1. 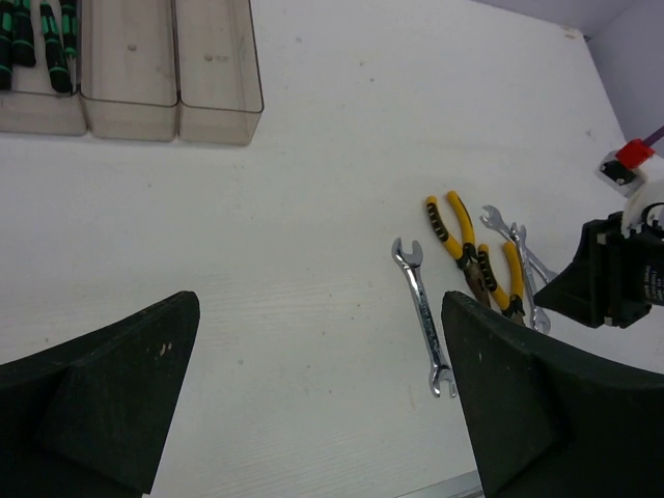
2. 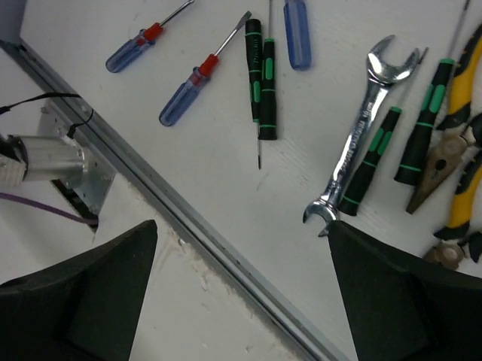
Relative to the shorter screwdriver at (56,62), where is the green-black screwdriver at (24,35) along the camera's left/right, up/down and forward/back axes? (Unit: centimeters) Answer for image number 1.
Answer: 2.6 left, then 2.3 up, then 0.4 back
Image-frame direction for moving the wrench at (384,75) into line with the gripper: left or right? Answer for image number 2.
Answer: left
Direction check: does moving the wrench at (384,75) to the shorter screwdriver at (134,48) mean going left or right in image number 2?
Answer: left
